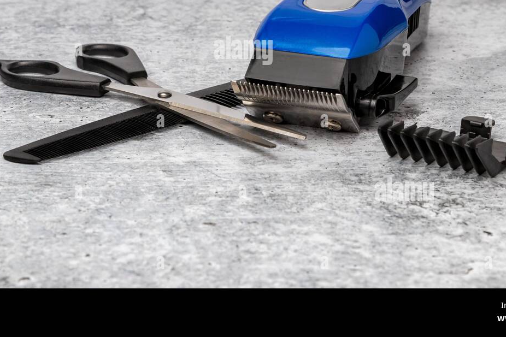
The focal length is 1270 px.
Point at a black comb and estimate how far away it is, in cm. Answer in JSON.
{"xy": [115, 128], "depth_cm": 57.6}
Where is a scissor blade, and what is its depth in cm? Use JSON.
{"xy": [198, 106], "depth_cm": 58.9}
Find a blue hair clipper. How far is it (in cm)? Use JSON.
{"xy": [337, 51], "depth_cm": 56.9}
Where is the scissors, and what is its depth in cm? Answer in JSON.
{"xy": [124, 83], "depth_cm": 63.6}
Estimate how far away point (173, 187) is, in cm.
53.4
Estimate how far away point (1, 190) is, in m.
0.526
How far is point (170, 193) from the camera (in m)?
0.529
